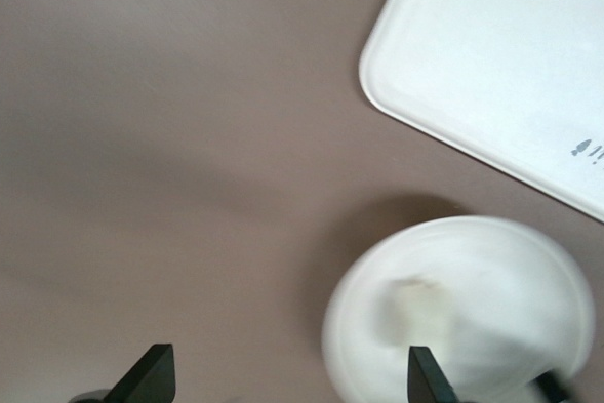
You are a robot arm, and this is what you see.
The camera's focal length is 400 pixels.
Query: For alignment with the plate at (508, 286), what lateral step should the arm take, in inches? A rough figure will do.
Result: right: 7 in
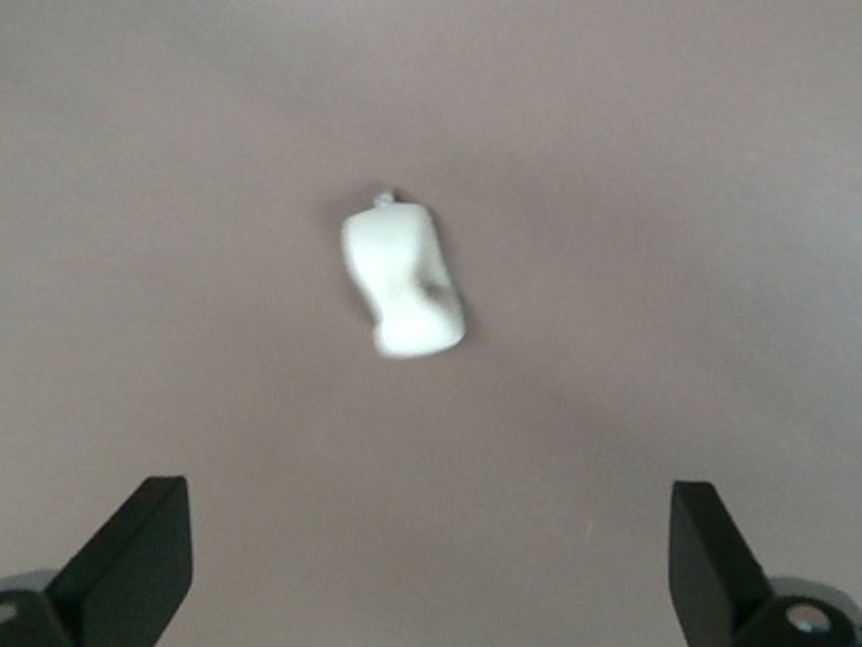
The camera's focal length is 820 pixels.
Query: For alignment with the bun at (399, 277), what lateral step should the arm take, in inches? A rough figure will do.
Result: left: 1 in
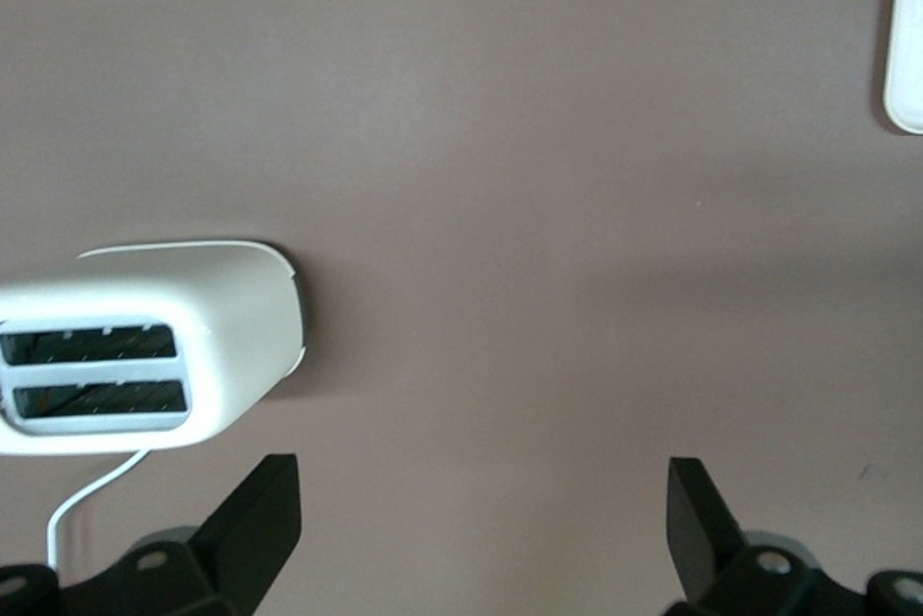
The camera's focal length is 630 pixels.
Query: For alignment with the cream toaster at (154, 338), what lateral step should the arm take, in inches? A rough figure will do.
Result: left: 11 in
